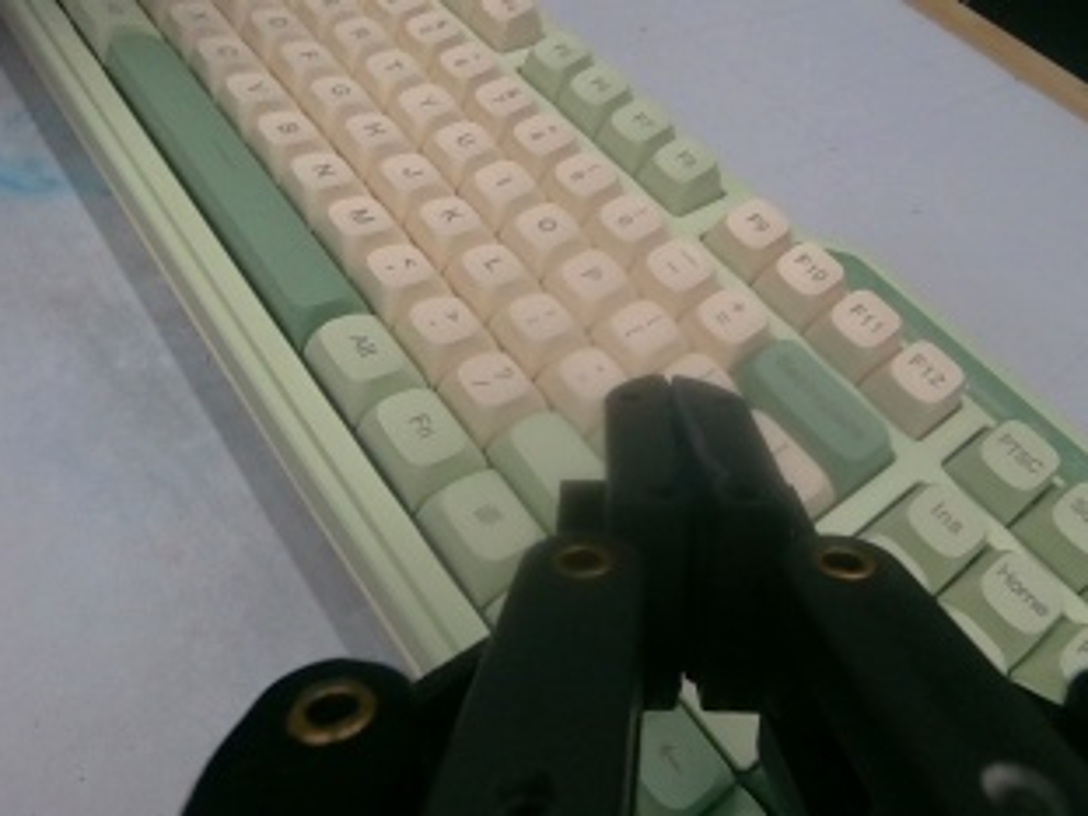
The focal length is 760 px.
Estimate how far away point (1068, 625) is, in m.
0.15
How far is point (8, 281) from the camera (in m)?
0.18
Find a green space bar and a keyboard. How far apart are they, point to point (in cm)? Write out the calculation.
Green space bar: pixel (306, 292), depth ≈ 16.4 cm
Keyboard: pixel (456, 243), depth ≈ 18.2 cm
Offset in the image plane ≈ 3.3 cm
Depth offset = 18.2 - 16.4 = 1.8 cm
Distance = sqrt(offset in the image plane^2 + depth offset^2) = sqrt(3.3^2 + 1.8^2) = 3.8 cm
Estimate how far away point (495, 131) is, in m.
0.21
